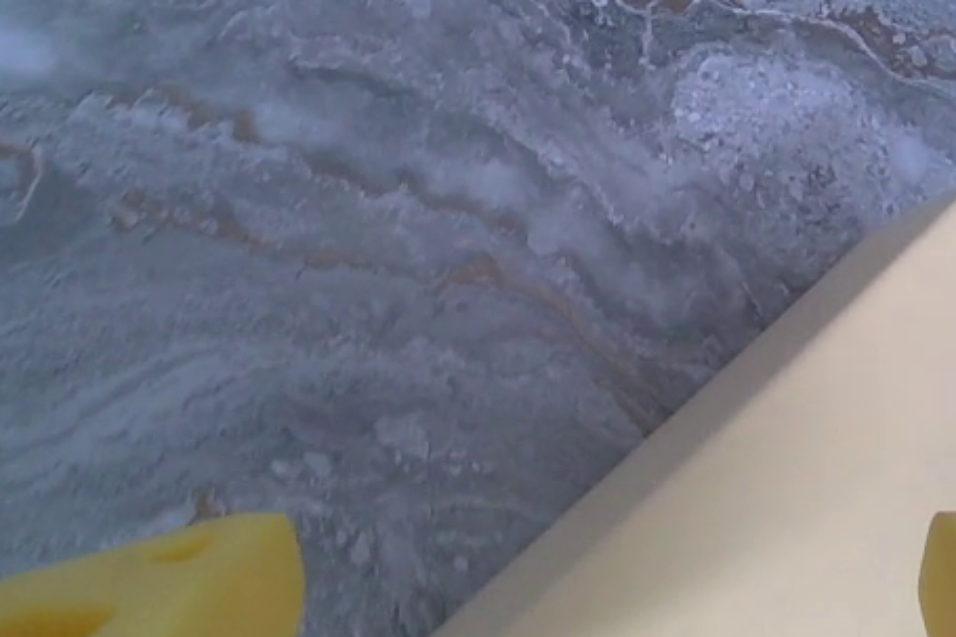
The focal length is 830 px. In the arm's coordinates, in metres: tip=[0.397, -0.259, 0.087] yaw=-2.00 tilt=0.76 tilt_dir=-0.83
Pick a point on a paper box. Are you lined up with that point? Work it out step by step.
Paper box: pixel (904, 480)
Where the gripper would land, going straight down: (485, 518)
Error right in the image ~ 0.064 m
Error up in the image ~ 0.007 m
Image right, in the arm's axes = (cos(yaw), sin(yaw)) = (cos(-2.00), sin(-2.00)) = (-0.416, -0.909)
Image up, in the arm's axes = (-sin(yaw), cos(yaw)) = (0.909, -0.416)
Move = error right * image right + error up * image up = 0.064 * (-0.416, -0.909) + 0.007 * (0.909, -0.416) = (-0.020, -0.061) m
Target = tip + move = (0.397, -0.259) + (-0.020, -0.061) = (0.377, -0.320) m
Length of the move = sqrt((-0.020)**2 + (-0.061)**2) = 0.064 m
Lined up (within 0.02 m)? 0.064 >= 0.02, so no
